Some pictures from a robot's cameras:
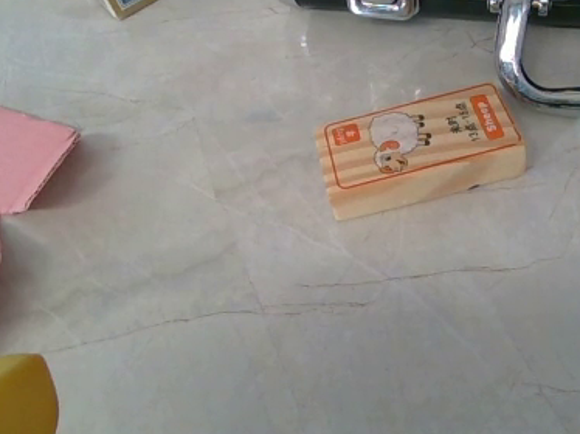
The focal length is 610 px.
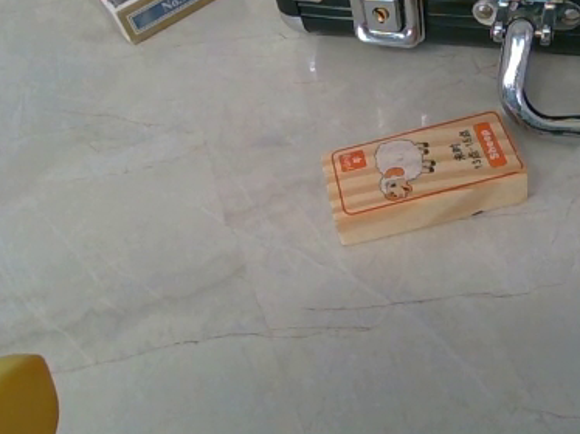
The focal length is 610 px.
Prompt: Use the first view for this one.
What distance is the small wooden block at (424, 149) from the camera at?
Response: 18.2 centimeters

